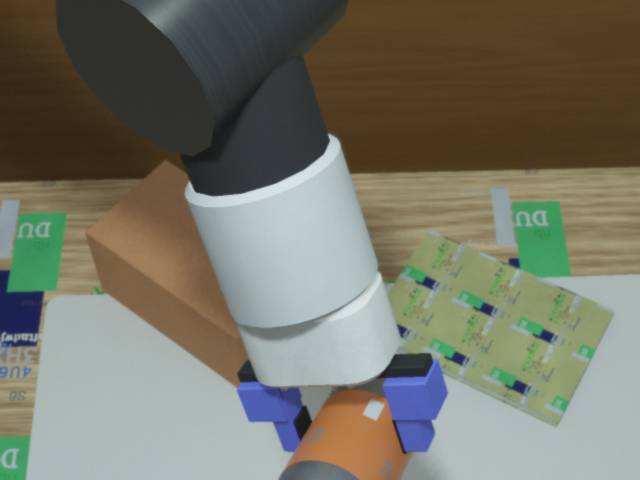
1. The book at x=496, y=326 and the bottle at x=350, y=439: which one is nearer to the camera?
Options: the bottle | the book
the bottle
2. Point x=474, y=298 and point x=51, y=69: which one is nearer to the camera?
Options: point x=51, y=69 | point x=474, y=298
point x=474, y=298
3. the depth at point x=458, y=479?
Options: 17.8 in | 4.2 in | 36.7 in | 8.7 in
36.7 in
4. What is the distance between the camera and point x=463, y=435?
Options: 163.7 in | 78.4 in | 37.6 in
37.6 in
5. Along the viewing direction, how far away is point x=437, y=326?
Options: 39.4 in | 26.0 in
39.4 in
6. How far does point x=111, y=333 lie from the point of view of this shot?
Options: 70.7 in | 39.9 in
39.9 in
7. depth from camera for point x=101, y=334
Options: 26.5 in | 60.2 in | 17.6 in | 39.9 in
39.9 in
